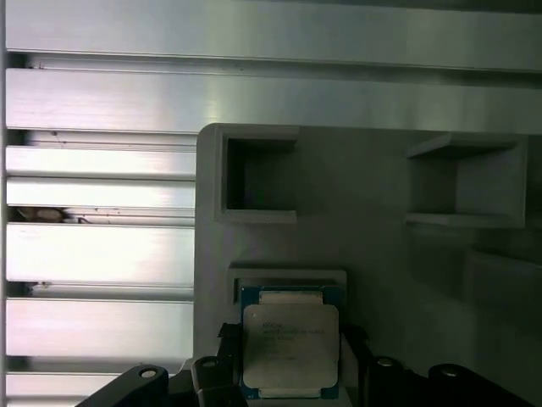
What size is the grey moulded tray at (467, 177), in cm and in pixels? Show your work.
Real size ≈ 4.9 cm
Edges: (410, 179), (525, 182)
Apparent size = sqrt((525 - 410)^2 + (182 - 179)^2) = 115 px
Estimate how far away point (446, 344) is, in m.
0.176
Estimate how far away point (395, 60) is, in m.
0.175
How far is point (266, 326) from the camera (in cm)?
14.3
